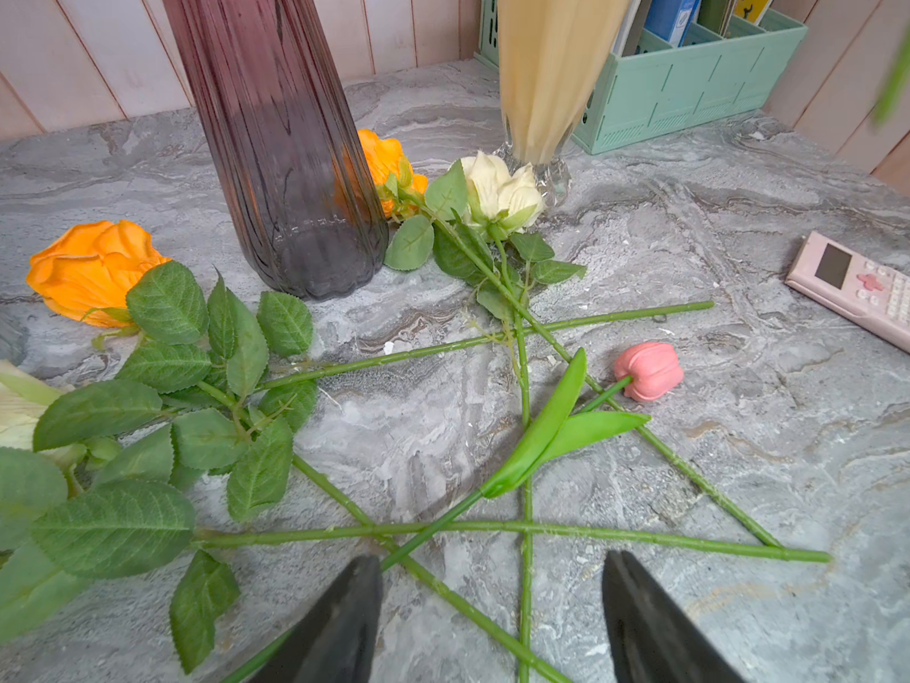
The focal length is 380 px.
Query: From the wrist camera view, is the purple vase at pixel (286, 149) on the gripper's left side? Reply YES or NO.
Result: YES
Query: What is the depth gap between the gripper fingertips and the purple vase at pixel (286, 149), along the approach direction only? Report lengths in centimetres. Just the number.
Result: 16.7
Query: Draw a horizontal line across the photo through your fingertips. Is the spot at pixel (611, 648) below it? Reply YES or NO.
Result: YES
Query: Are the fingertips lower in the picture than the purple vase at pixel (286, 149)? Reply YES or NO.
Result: YES
